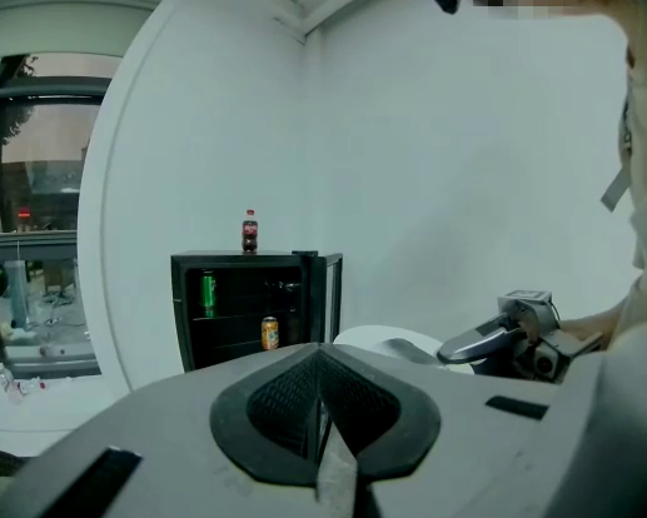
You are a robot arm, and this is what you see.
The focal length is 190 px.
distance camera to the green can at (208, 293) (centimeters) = 51.3
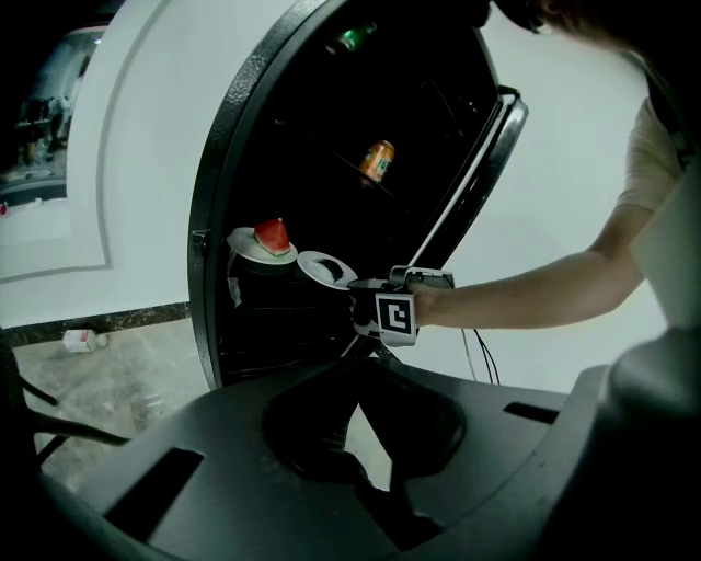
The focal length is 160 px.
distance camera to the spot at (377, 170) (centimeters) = 32.5
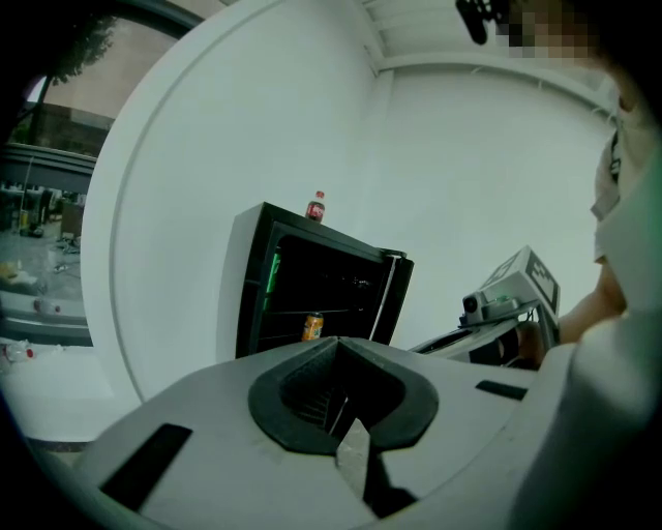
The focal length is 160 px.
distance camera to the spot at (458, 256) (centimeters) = 61.6
